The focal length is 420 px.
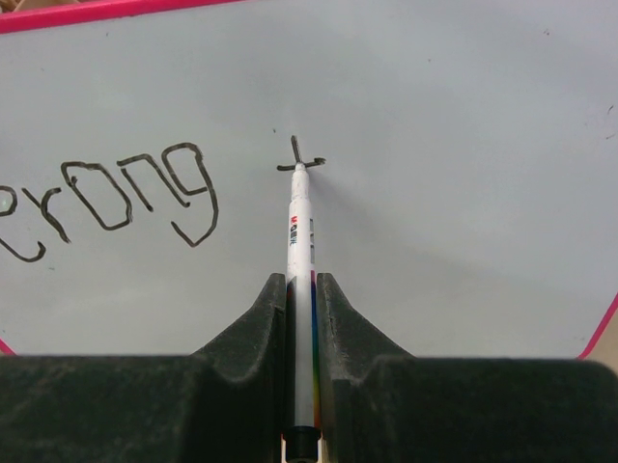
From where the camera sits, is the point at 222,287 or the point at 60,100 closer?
the point at 60,100

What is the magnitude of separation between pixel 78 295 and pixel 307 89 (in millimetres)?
182

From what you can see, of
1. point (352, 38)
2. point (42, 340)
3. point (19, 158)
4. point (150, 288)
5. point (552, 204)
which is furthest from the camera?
point (42, 340)

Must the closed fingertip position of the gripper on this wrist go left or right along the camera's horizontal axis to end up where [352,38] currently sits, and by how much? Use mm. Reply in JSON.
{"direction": "right", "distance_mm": 20}

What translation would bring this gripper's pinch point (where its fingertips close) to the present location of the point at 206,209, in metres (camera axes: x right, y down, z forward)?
(-0.050, -0.029, 0.064)

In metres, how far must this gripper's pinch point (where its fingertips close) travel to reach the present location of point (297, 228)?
0.024

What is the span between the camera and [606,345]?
364 millimetres

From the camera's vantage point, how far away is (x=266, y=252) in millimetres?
233

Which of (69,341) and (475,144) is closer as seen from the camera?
(475,144)

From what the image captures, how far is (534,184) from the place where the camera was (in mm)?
215

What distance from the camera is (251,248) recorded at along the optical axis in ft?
0.759

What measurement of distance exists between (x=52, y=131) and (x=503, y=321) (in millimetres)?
290

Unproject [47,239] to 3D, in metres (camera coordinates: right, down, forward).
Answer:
(-0.139, 0.004, 0.220)

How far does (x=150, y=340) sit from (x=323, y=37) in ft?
0.713

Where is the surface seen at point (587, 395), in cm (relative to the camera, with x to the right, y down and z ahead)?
(2.2, 1.3, 3.2)

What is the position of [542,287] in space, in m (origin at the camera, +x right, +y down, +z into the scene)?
(0.150, 0.036, 0.269)

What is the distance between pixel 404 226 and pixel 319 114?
3.14 inches

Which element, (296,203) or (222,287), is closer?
(296,203)

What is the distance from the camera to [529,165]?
208 millimetres

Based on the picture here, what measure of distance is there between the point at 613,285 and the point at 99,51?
0.322 metres

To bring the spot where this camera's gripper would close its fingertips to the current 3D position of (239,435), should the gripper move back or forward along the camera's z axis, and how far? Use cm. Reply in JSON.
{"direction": "back", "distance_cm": 10.6}

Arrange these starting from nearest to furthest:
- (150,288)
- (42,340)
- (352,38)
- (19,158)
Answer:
(352,38) < (19,158) < (150,288) < (42,340)

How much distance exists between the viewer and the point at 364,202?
216mm

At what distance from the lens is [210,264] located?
0.779 feet

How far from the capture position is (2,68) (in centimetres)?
16.4

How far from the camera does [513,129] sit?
7.68 inches

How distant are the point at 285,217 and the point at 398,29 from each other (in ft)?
0.334
